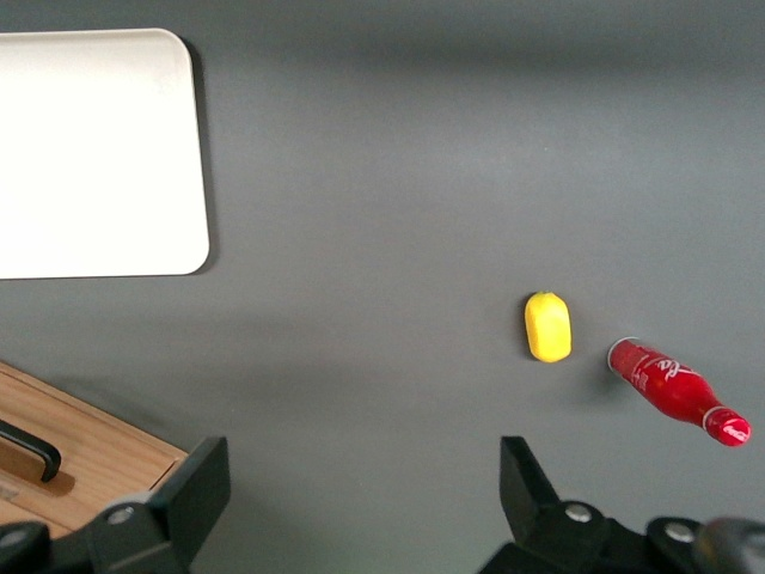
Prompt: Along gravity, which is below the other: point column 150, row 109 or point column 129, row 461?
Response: point column 150, row 109

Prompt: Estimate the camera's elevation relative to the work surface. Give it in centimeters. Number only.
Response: 53.3

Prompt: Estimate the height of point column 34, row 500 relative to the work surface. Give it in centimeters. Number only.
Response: 12.1

